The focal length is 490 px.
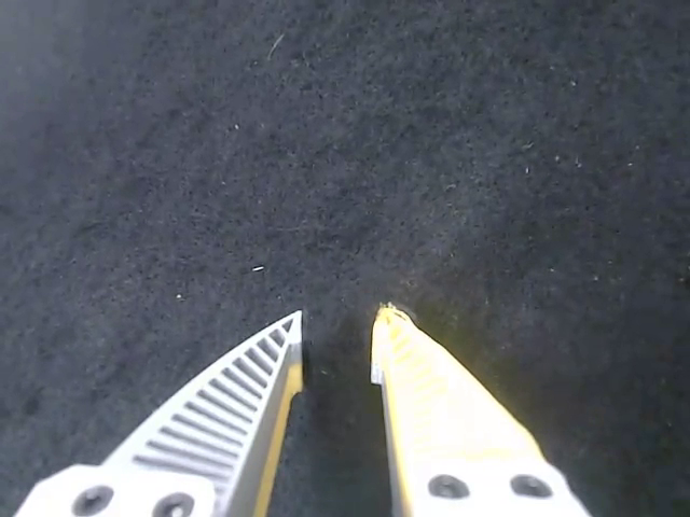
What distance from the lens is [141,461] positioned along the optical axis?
0.080 m

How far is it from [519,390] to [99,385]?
0.112 m

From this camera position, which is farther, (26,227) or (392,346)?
(26,227)

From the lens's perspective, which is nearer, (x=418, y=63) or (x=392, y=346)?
(x=392, y=346)

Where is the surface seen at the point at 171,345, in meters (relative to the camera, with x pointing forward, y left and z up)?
(0.136, 0.045, -0.026)

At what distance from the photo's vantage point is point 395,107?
145mm

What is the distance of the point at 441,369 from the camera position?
0.329 feet

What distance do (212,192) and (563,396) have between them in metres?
0.111

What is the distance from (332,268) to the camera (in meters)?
0.137

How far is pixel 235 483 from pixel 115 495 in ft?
0.056

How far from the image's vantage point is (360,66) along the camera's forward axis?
0.149 meters

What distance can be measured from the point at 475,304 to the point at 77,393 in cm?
11.1

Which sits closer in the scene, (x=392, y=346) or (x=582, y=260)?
(x=392, y=346)

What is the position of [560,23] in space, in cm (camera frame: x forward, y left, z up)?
(14.6, -6.7, 6.8)

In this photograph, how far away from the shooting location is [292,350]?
0.115 m

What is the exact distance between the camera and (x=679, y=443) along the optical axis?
122mm

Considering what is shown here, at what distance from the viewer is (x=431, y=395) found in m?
0.093

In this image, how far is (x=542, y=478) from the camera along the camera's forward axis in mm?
71

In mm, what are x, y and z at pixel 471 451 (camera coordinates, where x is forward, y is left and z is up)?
(78, -22, -32)

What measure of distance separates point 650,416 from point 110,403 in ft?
0.463
